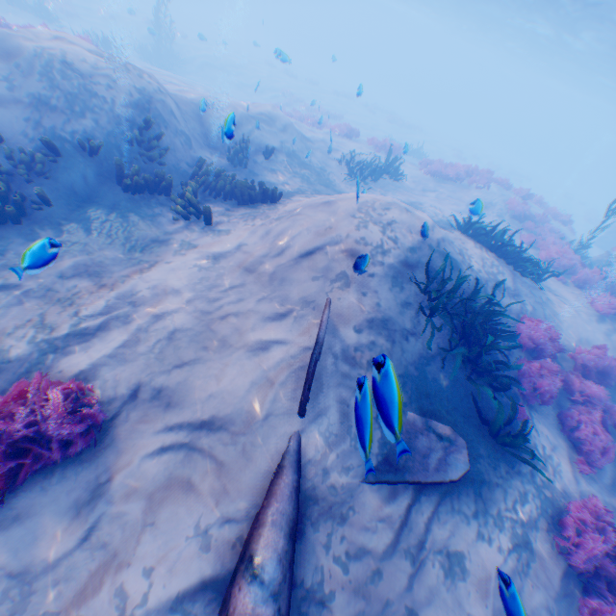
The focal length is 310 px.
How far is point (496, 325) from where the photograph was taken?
6895 mm

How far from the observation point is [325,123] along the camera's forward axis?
2516 cm

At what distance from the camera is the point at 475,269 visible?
332 inches

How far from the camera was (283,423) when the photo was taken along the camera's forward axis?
14.7 ft

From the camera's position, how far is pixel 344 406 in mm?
4789

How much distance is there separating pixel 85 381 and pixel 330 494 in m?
3.85

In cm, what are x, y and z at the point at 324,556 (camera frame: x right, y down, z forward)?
(22, 318, 394)

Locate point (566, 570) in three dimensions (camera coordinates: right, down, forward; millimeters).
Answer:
(4074, 4135, 4855)

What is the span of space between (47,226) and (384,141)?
20275mm

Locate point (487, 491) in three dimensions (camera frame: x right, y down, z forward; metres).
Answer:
(2.89, 2.96, 4.96)

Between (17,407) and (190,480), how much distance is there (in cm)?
235

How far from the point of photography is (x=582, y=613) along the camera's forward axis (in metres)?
4.54

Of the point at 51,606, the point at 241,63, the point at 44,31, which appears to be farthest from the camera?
the point at 241,63

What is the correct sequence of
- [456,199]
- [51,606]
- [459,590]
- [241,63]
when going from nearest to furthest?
[51,606] → [459,590] → [456,199] → [241,63]

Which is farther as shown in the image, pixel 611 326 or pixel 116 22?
pixel 116 22

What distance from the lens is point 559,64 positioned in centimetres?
4138

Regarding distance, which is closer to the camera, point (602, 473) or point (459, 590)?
point (459, 590)

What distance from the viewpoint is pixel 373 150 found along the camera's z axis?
19.8 metres

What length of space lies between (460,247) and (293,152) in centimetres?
809

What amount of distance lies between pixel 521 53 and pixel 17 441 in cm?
6725

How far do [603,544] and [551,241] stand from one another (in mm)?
14094

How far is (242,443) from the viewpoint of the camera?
14.0 ft

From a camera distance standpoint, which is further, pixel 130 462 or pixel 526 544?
pixel 526 544
